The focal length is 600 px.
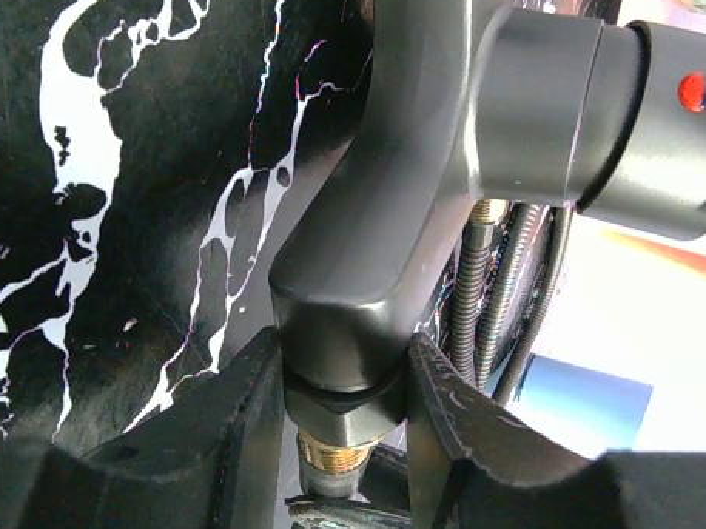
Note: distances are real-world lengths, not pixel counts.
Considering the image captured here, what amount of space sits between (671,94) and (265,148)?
0.322ft

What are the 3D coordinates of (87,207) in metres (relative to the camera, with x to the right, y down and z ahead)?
(-0.049, -0.011, 0.111)

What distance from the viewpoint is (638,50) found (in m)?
0.147

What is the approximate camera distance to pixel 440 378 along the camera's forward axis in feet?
0.357

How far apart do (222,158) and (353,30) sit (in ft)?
0.195

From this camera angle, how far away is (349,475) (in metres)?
0.167

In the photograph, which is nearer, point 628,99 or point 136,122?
point 136,122

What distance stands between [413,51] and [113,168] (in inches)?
2.75

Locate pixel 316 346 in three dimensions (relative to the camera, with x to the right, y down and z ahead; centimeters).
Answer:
(-0.7, 1.7, 12.2)

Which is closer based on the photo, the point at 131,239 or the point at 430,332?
the point at 131,239

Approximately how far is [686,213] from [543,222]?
1.166 ft

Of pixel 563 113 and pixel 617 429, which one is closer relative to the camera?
pixel 563 113

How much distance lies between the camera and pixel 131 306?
5.05 inches

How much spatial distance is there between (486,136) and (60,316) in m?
0.103

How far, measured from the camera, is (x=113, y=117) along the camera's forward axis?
110 mm

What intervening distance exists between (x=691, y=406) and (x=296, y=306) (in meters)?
0.835

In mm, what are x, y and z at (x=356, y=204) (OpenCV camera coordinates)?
(1, -13, 127)

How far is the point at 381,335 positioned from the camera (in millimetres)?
121

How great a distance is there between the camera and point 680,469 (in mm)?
34

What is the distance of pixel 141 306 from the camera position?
5.14 inches

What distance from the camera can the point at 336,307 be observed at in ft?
0.377

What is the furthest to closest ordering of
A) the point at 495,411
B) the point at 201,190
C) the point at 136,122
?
1. the point at 201,190
2. the point at 136,122
3. the point at 495,411

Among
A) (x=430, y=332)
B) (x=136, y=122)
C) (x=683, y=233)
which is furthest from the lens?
(x=430, y=332)
